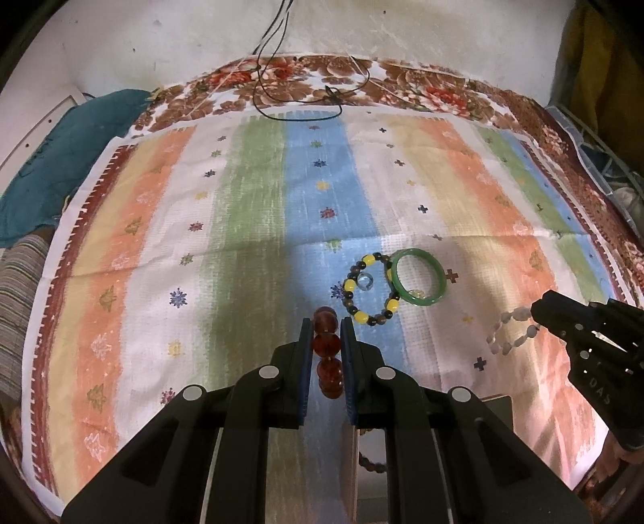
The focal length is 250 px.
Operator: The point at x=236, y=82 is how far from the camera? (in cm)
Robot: About 57.5 centimeters
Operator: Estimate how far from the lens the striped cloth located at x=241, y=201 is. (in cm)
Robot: About 34.1 centimeters
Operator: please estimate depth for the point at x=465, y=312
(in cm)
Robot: About 25.8 centimeters
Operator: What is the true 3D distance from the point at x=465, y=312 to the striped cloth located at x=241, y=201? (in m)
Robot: About 0.337 meters
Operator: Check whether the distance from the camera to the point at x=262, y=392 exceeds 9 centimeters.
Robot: No
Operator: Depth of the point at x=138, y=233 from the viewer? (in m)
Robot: About 0.305 meters
